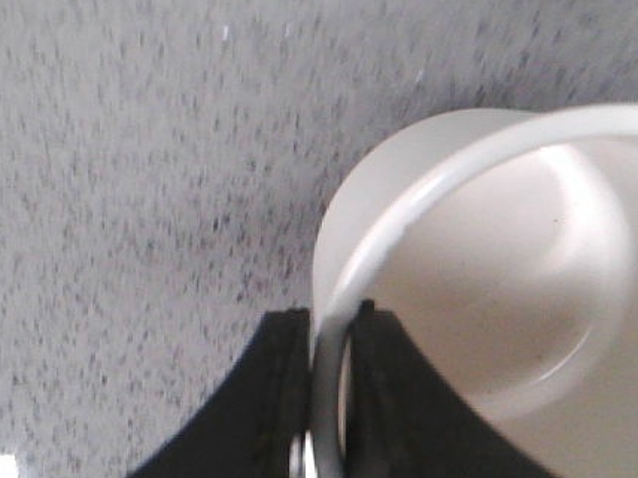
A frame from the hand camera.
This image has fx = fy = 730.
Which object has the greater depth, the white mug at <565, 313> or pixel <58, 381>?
Pixel <58, 381> is the farther one.

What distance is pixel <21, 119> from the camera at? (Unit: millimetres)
About 297mm from the camera.

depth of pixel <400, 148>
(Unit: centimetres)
It's about 23.3cm away.

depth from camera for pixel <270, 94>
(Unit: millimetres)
I'd estimate 275mm.

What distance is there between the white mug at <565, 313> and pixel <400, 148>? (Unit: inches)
Straight line: 2.8in.

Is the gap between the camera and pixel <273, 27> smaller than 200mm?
No.

